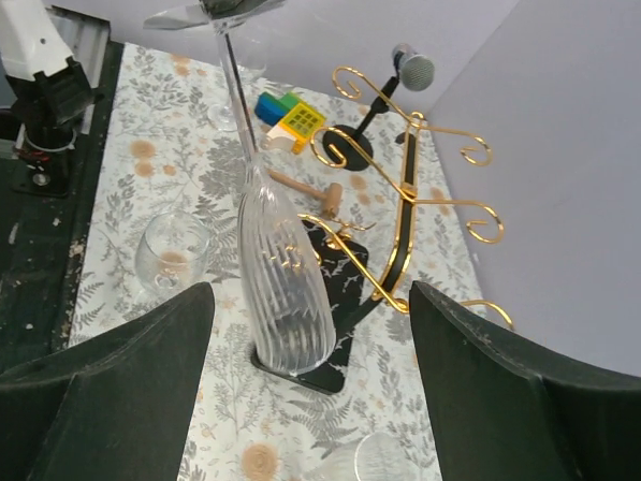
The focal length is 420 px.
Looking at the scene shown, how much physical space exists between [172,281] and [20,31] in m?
0.339

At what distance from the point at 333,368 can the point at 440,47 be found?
0.725m

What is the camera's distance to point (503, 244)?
0.827m

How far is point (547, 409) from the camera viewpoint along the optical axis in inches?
2.49

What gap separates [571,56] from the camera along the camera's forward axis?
731 millimetres

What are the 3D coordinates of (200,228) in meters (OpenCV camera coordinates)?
(-0.186, -0.019, 0.651)

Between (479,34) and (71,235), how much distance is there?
2.866 feet

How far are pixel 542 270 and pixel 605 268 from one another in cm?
10.7

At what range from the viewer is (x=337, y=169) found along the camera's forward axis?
84.8 cm

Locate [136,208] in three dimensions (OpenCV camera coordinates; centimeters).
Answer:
(-27.7, -4.8, 62.9)

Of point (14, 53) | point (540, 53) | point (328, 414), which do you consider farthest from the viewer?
point (540, 53)

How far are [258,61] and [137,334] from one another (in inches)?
35.51

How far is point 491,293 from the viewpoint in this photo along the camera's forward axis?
0.842 meters

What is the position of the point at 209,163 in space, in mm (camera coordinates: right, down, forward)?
(-191, -133, 726)

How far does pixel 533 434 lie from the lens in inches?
2.64

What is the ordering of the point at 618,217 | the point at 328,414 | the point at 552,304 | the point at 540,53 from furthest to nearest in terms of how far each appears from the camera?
the point at 540,53
the point at 552,304
the point at 618,217
the point at 328,414

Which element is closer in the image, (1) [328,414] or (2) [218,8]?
(2) [218,8]

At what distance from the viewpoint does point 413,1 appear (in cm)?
82.4

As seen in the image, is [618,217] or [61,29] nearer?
[618,217]

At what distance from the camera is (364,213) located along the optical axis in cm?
81.7

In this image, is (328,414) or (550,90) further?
(550,90)

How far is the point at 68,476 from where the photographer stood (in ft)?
0.219

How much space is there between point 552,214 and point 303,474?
23.05 inches
